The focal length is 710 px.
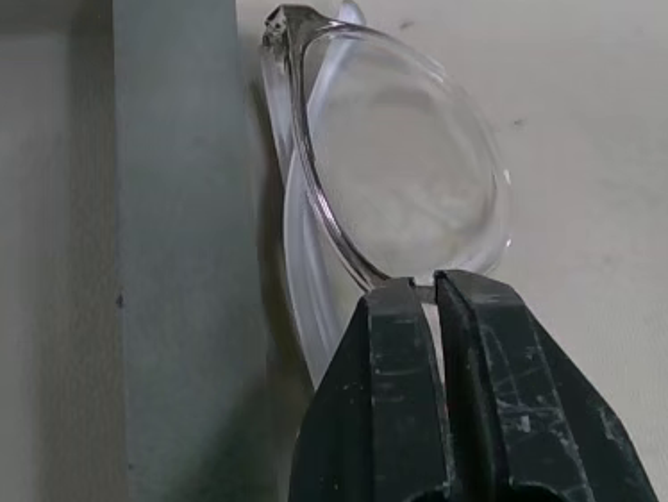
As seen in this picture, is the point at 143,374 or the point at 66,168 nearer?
the point at 143,374

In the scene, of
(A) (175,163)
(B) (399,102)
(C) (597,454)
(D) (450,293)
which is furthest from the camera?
(B) (399,102)

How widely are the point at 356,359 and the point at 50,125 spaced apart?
8.8 centimetres

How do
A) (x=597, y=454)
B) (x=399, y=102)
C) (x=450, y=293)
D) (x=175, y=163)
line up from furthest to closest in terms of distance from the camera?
(x=399, y=102)
(x=175, y=163)
(x=450, y=293)
(x=597, y=454)

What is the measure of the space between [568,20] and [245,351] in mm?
101

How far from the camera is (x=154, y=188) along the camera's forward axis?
0.110 m

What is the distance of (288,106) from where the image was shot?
128 millimetres

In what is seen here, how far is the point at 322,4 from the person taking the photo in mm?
146

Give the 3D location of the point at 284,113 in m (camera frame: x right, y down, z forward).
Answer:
(-0.009, -0.025, 0.128)

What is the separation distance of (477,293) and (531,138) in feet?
0.236

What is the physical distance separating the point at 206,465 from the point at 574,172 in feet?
0.307

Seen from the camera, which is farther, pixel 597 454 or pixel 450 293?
pixel 450 293

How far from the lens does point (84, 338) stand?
12.4 centimetres

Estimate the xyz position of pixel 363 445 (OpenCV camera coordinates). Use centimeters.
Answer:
(0.3, 1.8, 6.6)

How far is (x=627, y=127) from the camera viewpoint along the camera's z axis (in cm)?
14.7

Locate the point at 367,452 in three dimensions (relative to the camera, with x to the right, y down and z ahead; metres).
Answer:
(0.003, 0.018, 0.065)

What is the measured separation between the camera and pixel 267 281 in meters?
0.124

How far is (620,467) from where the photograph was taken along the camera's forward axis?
62 millimetres

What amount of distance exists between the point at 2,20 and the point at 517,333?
0.116 m

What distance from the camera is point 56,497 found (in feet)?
0.386

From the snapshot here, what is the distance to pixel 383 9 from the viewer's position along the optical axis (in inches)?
5.79

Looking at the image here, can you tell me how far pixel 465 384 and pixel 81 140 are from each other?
0.302 ft

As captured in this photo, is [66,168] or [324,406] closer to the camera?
[324,406]
